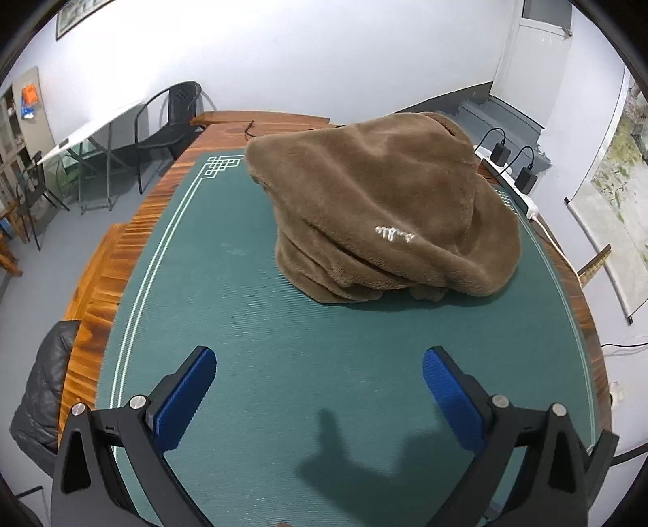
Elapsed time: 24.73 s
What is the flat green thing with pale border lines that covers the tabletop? a green table mat
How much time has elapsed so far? 24.73 s
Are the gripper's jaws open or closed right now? open
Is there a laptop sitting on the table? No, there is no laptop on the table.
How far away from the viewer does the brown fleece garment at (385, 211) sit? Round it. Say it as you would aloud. Twenty-six centimetres.
